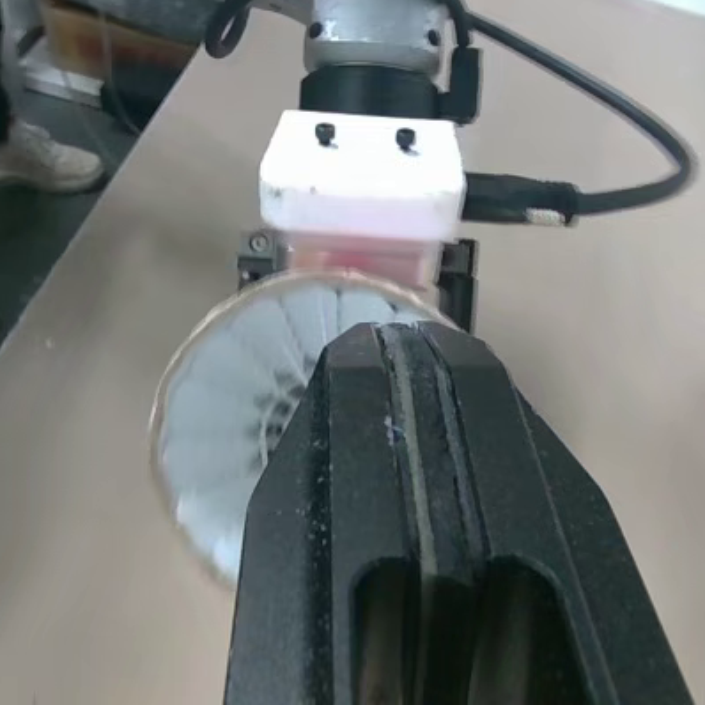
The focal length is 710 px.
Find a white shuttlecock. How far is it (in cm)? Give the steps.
Pixel: (234, 385)
Endpoints: (171, 509), (360, 275)
Size in the image = √((360 - 171)² + (509 - 275)²) = 301 px
Real size ≈ 5.5 cm
Depth = focal length × real size / size in the image = 710 × 5.5 / 301 = 13.0 cm
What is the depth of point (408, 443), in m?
0.067
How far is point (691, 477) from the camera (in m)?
0.295
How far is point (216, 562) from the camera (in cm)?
12.7
